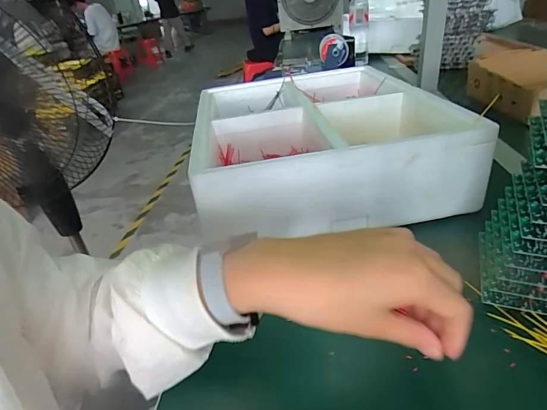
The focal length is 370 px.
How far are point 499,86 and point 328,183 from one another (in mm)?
530

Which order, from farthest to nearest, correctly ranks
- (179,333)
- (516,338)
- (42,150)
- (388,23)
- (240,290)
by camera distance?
(388,23) → (42,150) → (516,338) → (179,333) → (240,290)

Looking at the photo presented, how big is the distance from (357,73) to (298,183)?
418 mm

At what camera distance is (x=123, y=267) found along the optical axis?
0.253m

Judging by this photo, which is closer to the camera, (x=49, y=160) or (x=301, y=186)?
(x=301, y=186)

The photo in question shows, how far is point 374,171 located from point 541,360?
0.680ft

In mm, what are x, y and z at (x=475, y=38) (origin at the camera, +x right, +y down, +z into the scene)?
(578, -476, 1051)

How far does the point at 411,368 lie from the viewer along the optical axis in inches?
10.80

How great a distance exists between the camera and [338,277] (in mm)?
202

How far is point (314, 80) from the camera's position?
71.0cm

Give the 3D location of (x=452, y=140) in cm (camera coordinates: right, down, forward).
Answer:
(18.4, -6.6, 37.7)

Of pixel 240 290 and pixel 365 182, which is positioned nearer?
pixel 240 290

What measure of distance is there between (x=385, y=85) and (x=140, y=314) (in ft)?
1.592

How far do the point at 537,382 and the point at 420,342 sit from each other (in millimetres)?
107

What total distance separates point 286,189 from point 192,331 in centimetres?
18.3

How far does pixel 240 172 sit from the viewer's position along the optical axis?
36.4 centimetres

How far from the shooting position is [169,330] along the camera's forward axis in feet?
0.812

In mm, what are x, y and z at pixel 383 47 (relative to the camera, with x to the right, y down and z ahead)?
(395, -563, 1318)

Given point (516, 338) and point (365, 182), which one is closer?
point (516, 338)

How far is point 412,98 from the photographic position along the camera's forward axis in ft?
1.715

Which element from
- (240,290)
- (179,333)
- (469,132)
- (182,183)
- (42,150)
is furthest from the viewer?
(182,183)

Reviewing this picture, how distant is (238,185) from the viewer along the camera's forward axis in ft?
1.221

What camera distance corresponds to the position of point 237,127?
1.735 ft
